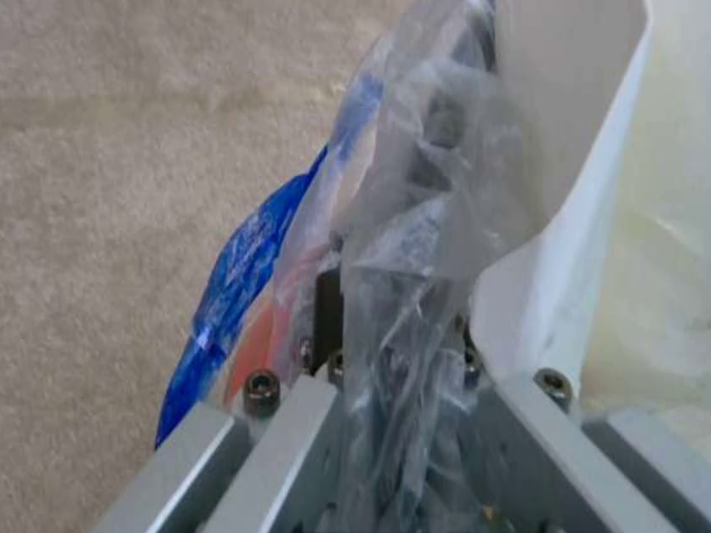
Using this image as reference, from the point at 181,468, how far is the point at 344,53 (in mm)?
813

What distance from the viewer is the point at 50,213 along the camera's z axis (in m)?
0.411

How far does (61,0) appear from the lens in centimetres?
58.7

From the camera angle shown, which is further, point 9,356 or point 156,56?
point 156,56

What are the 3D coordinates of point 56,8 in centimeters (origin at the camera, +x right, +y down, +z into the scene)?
(-43.3, -28.0, 57.4)

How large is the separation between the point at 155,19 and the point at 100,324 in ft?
1.453

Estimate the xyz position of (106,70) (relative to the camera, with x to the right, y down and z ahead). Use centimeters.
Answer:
(-33.9, -20.1, 54.6)

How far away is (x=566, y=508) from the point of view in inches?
2.74

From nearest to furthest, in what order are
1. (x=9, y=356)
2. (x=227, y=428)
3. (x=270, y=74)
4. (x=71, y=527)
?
(x=227, y=428)
(x=71, y=527)
(x=9, y=356)
(x=270, y=74)

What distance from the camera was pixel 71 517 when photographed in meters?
0.297

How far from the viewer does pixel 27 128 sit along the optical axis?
17.78 inches

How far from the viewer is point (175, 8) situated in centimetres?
68.1

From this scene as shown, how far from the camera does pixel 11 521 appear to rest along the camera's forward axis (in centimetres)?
28.3

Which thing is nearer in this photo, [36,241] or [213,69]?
[36,241]

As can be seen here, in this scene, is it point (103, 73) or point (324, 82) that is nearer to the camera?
point (103, 73)

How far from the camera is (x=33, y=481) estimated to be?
0.979 feet

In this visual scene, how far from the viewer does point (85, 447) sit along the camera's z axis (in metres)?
0.322

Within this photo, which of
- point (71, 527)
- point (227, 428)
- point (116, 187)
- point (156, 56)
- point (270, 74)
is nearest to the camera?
point (227, 428)

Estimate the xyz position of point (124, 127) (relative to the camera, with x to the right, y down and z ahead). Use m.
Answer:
(-0.291, -0.132, 0.507)

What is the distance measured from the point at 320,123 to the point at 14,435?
0.491 metres

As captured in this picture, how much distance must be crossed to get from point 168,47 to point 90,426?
1.519 ft

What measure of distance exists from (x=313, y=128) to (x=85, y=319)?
1.264ft

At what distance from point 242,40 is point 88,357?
0.499m
